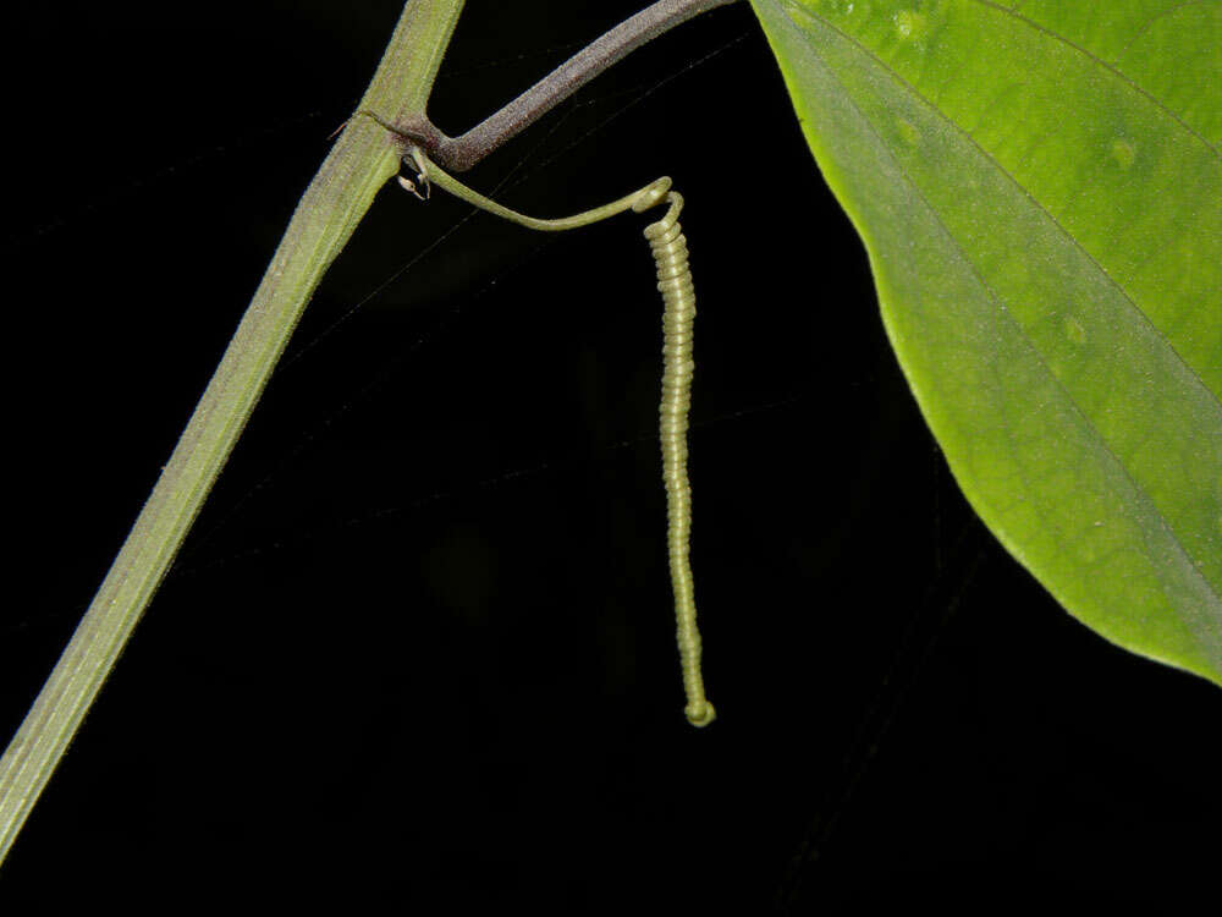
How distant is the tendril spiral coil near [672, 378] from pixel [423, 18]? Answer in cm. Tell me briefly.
Close to 5.0 cm.
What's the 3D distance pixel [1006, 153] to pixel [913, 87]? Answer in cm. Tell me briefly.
Straight line: 0.6 cm.
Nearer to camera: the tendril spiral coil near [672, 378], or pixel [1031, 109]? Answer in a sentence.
The nearer one is pixel [1031, 109].
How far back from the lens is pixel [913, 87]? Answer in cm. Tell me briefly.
Roughly 10.2 cm from the viewpoint.
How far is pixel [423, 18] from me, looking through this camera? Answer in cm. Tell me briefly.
Around 9.9 cm.
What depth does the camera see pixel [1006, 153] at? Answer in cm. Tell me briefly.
Around 10.2 cm.
